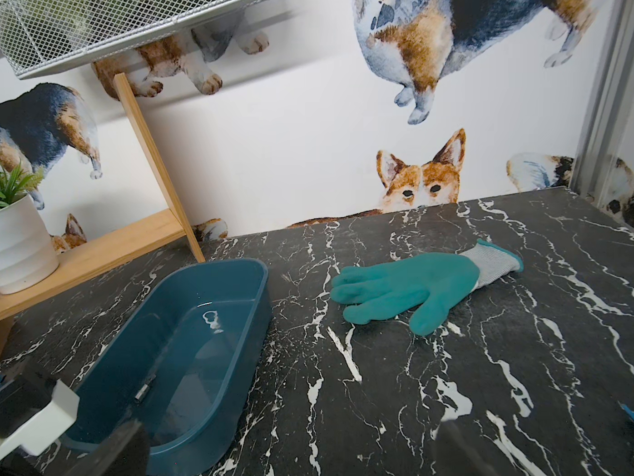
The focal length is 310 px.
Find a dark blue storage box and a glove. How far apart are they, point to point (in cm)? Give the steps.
Dark blue storage box: at (185, 348), depth: about 40.4 cm
Glove: at (430, 279), depth: about 36.9 cm
Gap across the image: about 32.1 cm
Depth gap = 40.4 - 36.9 = 3.5 cm
Distance = sqrt(gap across the image^2 + depth gap^2) = sqrt(32.1^2 + 3.5^2) = 32.3 cm
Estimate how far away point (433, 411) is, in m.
0.27
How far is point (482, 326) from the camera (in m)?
0.32
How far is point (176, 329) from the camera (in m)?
0.43
